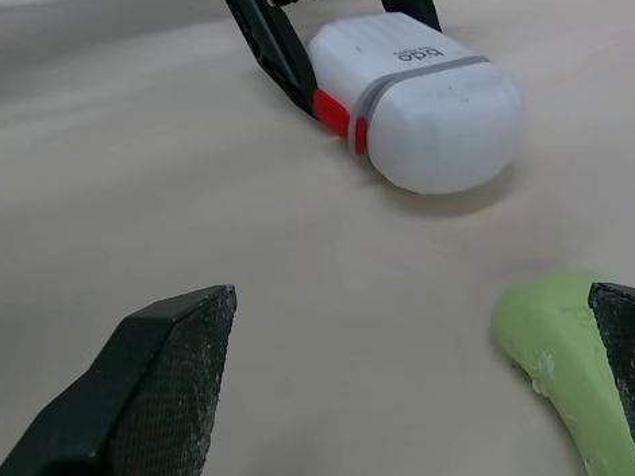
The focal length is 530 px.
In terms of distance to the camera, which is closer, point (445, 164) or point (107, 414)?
point (107, 414)

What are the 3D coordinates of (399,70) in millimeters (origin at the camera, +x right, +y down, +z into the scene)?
(32, -65, 208)

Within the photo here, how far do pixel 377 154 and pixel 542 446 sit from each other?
4.80 inches

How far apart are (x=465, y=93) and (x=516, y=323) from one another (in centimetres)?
9.2

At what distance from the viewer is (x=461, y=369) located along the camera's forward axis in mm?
160

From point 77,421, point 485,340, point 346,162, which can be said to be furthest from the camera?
point 346,162

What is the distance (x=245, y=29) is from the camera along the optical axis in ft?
0.83

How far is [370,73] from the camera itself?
8.26 inches

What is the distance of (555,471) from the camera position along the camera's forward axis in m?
0.14

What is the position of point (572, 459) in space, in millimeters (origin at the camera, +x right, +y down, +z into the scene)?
(71, 62, 138)

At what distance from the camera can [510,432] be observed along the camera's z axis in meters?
0.14

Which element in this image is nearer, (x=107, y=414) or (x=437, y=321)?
(x=107, y=414)

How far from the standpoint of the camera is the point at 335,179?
223mm

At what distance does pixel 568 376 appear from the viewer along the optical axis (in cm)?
13.8

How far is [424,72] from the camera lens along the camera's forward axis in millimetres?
206

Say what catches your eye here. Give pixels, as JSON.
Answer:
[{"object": "bar", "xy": [589, 369]}]

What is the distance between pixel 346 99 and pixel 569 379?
13.7cm

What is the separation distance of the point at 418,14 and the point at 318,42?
0.06 m
